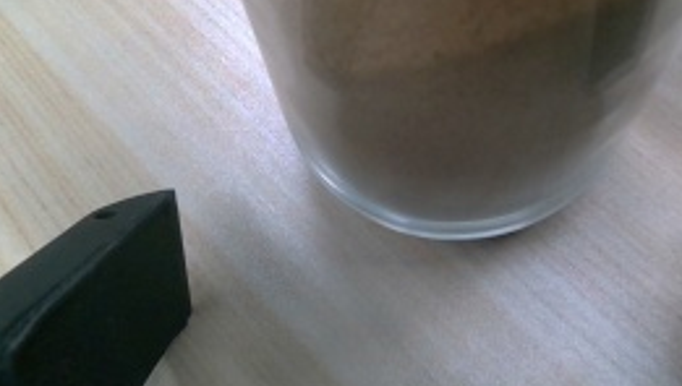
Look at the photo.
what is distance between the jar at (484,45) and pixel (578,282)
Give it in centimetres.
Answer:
7.8 cm or so.
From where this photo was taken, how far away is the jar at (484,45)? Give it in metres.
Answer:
Close to 0.074 m.
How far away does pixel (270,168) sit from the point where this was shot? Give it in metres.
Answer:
0.151 m, roughly.
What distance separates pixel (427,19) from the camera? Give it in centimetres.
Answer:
7.1 cm or so.
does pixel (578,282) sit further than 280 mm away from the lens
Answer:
no
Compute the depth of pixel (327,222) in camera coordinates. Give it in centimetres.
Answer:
It's 14.2 cm away.
